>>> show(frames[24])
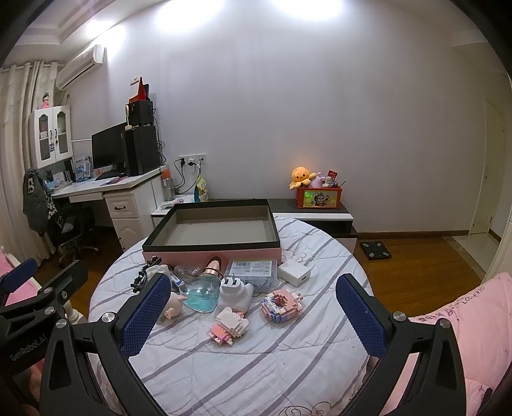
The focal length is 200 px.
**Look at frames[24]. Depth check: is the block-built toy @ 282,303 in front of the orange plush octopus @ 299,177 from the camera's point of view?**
Yes

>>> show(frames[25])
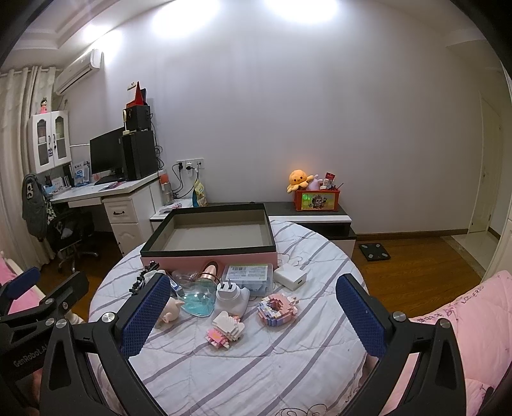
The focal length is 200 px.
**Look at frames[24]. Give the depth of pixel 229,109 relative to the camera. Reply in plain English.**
Close to 1.36 meters.

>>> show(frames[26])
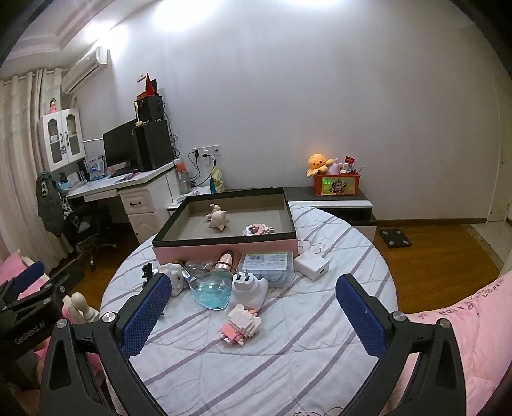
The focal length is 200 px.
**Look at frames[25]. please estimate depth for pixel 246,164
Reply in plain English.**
About 1.53 meters from the camera.

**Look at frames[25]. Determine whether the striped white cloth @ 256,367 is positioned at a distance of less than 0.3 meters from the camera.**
Yes

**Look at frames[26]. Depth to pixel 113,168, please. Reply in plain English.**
That's 1.71 meters.

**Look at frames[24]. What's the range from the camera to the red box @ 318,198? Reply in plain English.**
It's roughly 1.38 meters from the lens.

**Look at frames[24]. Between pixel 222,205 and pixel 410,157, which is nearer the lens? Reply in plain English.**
Pixel 222,205, I think.

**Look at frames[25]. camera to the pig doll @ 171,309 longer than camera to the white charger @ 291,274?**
No

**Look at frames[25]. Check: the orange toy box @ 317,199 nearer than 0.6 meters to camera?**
No

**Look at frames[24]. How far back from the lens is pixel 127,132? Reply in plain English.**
The depth is 1.14 meters.

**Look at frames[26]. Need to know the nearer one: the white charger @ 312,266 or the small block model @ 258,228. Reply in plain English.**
I'd say the white charger.

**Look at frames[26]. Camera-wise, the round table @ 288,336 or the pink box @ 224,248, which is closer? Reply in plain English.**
The round table.

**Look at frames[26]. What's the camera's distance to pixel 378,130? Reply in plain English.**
About 1.21 meters.

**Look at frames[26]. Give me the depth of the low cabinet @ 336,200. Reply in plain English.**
1.26 meters or so.

